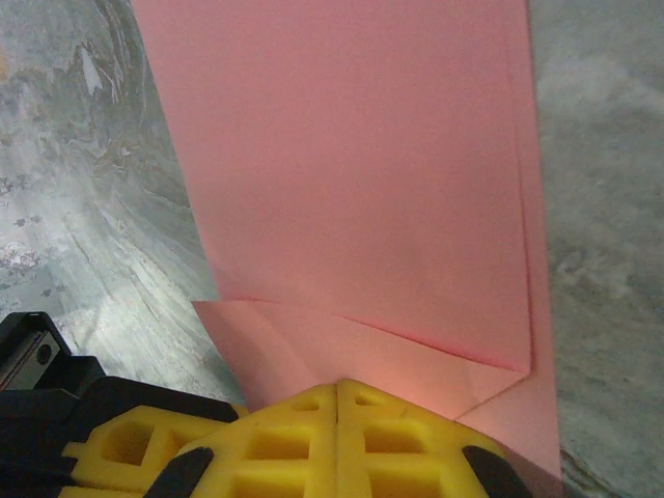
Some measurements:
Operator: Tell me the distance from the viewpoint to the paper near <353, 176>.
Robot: 0.071 m.
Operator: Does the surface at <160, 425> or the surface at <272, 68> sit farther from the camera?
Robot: The surface at <160, 425>.
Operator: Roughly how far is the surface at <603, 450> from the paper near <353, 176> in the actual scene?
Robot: 0.053 m.
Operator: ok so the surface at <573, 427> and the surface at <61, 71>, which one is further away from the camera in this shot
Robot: The surface at <61, 71>.
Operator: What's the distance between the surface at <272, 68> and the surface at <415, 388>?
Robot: 0.067 m.
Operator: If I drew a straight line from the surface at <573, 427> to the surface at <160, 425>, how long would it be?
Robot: 0.092 m.
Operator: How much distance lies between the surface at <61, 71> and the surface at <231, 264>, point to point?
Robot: 0.161 m.
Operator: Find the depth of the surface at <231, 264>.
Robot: 0.118 m.
